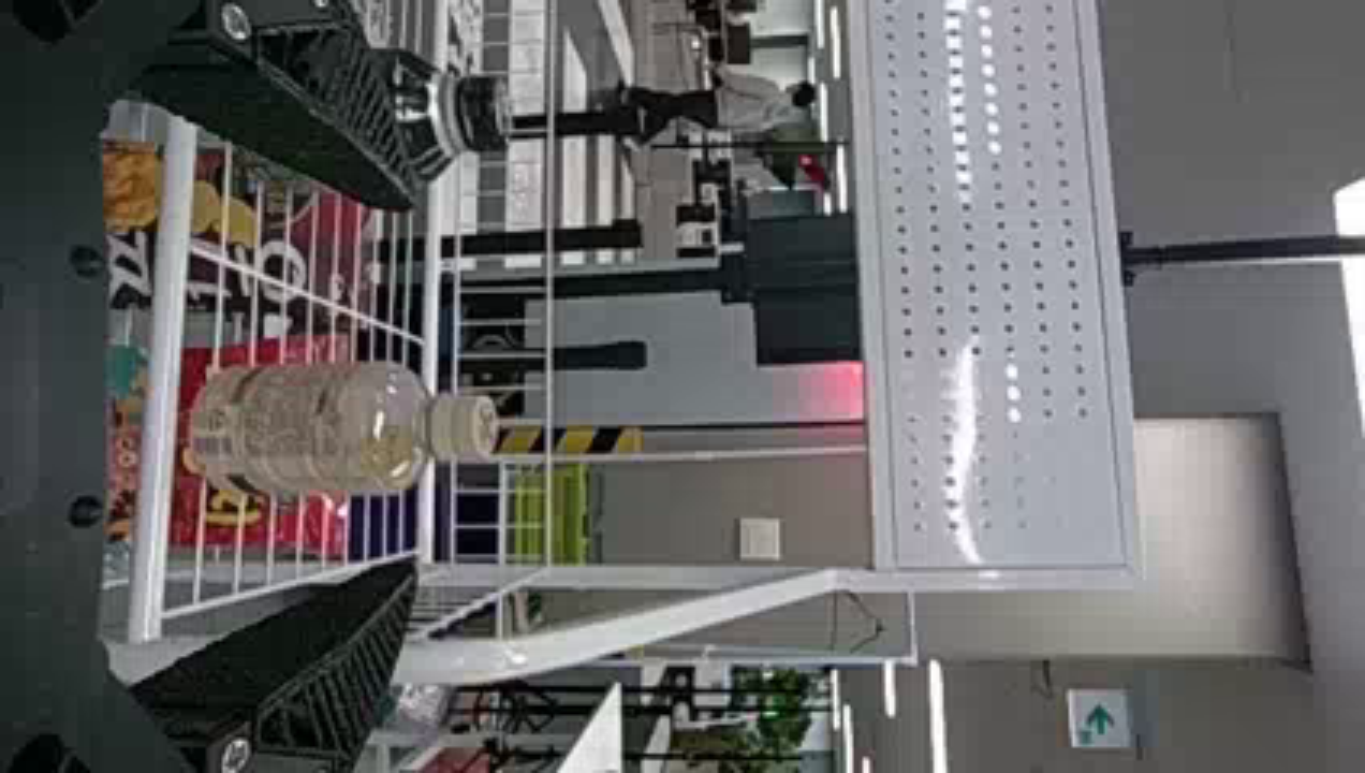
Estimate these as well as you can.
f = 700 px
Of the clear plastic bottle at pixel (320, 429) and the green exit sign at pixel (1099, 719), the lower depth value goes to the clear plastic bottle.
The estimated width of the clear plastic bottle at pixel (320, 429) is 5.6 centimeters.
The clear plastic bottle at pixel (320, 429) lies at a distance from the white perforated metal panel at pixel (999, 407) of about 44.1 centimeters.
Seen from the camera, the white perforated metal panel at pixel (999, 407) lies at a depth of 51.2 centimeters.
